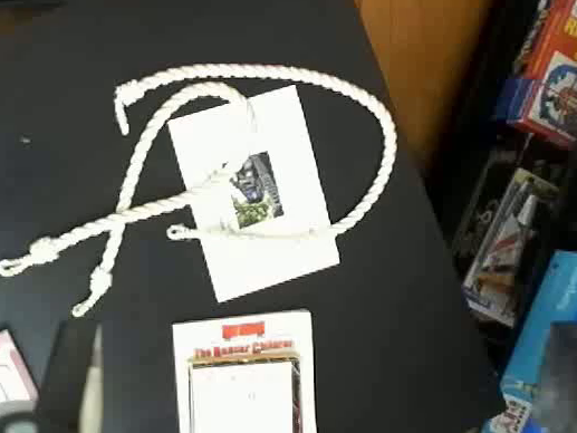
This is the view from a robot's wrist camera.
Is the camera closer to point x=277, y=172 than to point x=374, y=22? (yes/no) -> yes
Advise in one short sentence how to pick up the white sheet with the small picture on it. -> Move whatever is lying on it first, then lift it gently by an edge so it doesn't crease.
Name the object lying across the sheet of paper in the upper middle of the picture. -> white twisted rope
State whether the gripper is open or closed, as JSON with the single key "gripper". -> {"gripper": "open"}
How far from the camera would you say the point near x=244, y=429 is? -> 30.3 inches
